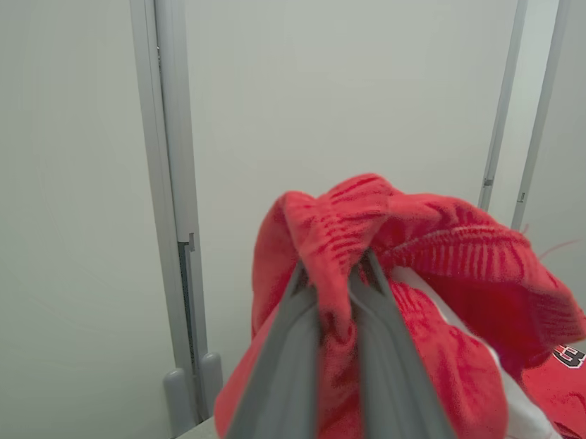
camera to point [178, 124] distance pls 0.500 meters
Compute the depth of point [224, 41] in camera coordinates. 0.494 meters
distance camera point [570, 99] 0.800 meters
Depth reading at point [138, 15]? 0.436 meters
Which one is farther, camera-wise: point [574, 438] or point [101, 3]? point [101, 3]
